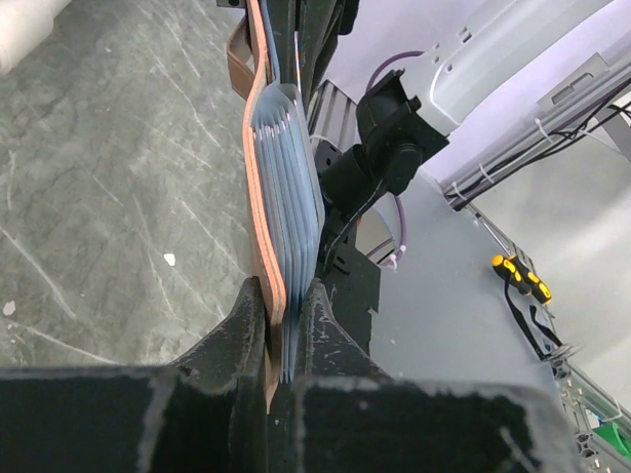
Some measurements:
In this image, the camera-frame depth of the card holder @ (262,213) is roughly 12.0 centimetres.
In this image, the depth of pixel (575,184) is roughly 97.2 centimetres.
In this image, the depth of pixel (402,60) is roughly 67.4 centimetres.
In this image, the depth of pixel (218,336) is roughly 9.4 centimetres.
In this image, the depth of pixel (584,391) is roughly 68.9 centimetres.
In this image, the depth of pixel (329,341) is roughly 9.2 centimetres.
